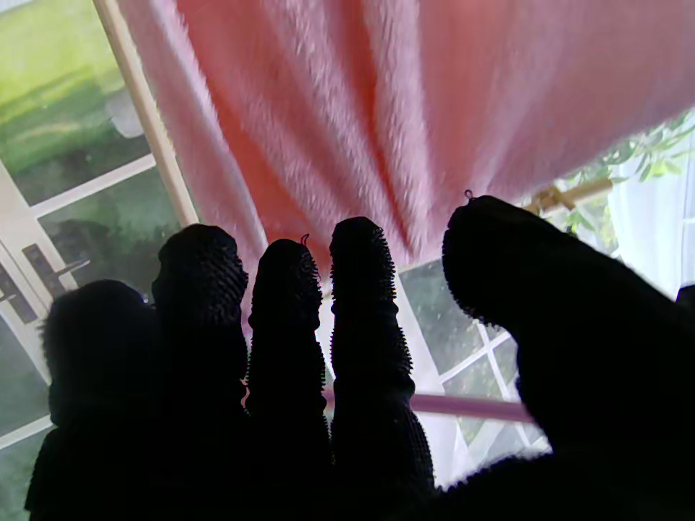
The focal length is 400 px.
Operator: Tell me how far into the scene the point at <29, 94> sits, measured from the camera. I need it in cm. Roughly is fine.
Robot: 35 cm
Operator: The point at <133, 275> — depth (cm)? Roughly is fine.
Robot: 41 cm
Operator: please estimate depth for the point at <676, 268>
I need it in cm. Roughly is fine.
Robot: 75 cm
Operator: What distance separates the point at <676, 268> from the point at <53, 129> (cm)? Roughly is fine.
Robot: 95 cm
